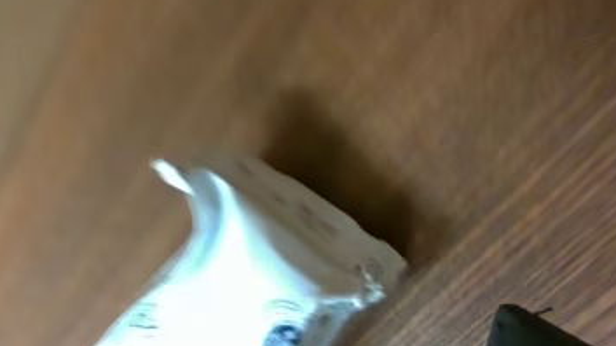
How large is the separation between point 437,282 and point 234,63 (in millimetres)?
103

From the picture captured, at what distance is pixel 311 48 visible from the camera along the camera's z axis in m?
0.188

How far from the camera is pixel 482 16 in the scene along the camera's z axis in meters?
0.157

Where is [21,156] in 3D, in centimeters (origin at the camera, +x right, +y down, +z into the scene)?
(-16.1, -0.9, 29.9)

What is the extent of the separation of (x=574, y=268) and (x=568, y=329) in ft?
0.047

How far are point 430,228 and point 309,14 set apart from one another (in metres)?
0.079

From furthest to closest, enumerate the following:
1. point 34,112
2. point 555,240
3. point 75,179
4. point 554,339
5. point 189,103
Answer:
point 34,112 > point 75,179 > point 189,103 > point 555,240 > point 554,339

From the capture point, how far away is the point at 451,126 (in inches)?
6.35

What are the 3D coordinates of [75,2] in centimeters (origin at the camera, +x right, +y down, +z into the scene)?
(-12.1, -8.9, 27.4)

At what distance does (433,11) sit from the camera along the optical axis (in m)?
0.164

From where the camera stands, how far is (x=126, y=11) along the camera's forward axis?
0.814 feet

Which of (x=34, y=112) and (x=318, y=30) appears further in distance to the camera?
(x=34, y=112)

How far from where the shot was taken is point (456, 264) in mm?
160

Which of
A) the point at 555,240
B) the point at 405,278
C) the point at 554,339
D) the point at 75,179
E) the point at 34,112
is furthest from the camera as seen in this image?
the point at 34,112

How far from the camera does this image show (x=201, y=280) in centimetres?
16.7

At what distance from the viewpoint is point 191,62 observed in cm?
22.1

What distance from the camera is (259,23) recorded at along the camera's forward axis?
0.202 metres

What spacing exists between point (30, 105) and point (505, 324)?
277 mm

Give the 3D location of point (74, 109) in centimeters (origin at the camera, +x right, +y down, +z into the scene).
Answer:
(-11.8, -3.2, 27.0)

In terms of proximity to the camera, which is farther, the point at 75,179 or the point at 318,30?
the point at 75,179

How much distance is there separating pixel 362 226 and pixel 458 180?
0.104 ft

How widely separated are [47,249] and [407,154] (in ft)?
0.656
